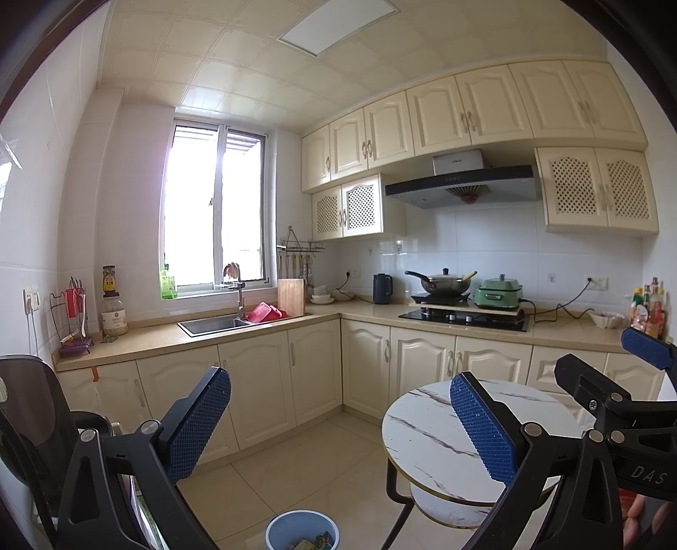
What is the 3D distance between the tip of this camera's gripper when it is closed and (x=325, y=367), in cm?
180.8

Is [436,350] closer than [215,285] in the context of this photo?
Yes

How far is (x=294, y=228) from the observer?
2.396 metres

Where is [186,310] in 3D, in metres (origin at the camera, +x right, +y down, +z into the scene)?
(-1.085, 0.081, 1.682)

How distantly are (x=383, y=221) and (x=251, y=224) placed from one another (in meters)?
1.113

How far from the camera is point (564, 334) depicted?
3.540 feet

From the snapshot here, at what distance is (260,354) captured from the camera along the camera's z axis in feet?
4.885

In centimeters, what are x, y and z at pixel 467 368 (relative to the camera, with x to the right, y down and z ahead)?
(68.6, 38.5, 138.2)

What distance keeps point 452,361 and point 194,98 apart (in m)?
2.600

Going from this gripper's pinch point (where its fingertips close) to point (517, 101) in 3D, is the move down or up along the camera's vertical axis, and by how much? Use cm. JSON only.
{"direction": "up", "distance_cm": 118.2}

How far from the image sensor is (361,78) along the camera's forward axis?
1.492 m

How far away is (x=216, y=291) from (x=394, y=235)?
4.865ft

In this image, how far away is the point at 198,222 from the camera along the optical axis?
6.104 ft

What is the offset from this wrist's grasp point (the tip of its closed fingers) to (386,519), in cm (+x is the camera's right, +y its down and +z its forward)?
(19.3, 95.9, 80.0)

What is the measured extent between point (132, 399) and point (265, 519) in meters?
0.830

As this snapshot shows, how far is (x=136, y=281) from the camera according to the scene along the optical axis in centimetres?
141.6

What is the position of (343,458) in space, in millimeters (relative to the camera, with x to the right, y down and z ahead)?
(3, 953, 1447)

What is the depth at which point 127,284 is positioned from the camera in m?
1.371

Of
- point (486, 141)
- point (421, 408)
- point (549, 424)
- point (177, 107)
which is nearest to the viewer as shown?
point (549, 424)

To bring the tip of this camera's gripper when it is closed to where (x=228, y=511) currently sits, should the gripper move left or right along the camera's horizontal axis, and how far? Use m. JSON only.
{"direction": "left", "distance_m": 0.551}

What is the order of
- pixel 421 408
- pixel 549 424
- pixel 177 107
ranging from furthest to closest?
pixel 177 107 > pixel 421 408 > pixel 549 424

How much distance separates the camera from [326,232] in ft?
7.939

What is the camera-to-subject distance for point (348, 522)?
932 millimetres

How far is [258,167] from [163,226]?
3.484 ft

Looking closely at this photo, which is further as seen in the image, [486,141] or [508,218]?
[508,218]

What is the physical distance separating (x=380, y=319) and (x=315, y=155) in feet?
5.291
